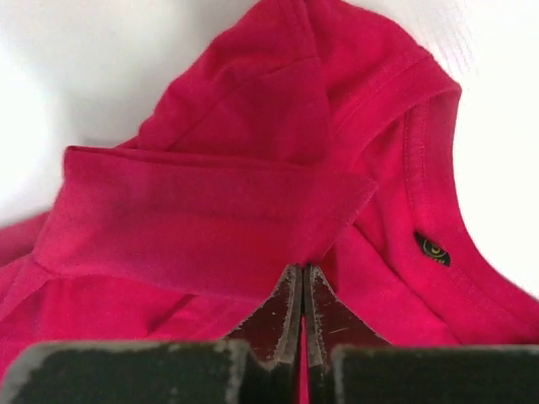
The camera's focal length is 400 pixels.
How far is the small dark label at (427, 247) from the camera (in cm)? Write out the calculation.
Real size: about 2.2 cm
Edges: (415, 239), (449, 262)
Size in pixels = sqrt((449 - 415)^2 + (262 - 239)^2) = 41 px
Distance = focal length * real size / size in pixels = 400 * 2.2 / 41 = 21.5 cm
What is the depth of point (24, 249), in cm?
26.5
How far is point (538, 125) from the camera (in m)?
0.192
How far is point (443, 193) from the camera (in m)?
0.202
